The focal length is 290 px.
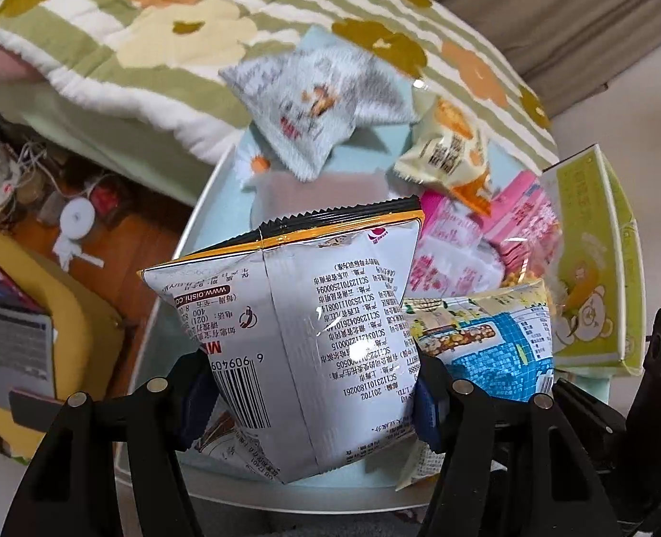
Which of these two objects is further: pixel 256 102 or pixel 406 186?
pixel 406 186

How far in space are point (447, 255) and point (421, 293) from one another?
0.116ft

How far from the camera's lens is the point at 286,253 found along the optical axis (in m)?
0.098

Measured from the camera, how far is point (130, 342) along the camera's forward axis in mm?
685

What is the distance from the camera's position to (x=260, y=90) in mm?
176

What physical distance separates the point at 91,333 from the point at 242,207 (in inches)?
17.98

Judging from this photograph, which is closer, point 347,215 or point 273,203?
point 347,215

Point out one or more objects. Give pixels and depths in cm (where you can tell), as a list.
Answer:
- pale blue table (216, 210): 18.2 cm
- laptop (1, 339)
- grey packet (316, 104): 16.9 cm
- flowered blanket (168, 33): 34.8 cm
- yellow-green box (593, 277)

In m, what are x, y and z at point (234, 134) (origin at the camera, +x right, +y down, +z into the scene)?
(-0.142, -0.201, 0.393)

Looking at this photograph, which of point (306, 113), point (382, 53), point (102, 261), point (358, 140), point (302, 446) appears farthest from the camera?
point (102, 261)

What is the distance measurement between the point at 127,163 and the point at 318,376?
634 millimetres

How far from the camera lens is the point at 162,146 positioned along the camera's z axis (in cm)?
42.3

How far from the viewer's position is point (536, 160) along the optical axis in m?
0.769

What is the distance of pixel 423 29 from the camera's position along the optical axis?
689 millimetres

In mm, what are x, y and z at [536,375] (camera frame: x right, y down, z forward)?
(103, 54, 113)

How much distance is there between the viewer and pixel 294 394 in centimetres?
8.5

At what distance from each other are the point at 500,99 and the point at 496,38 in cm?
57.7

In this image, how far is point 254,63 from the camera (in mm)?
175
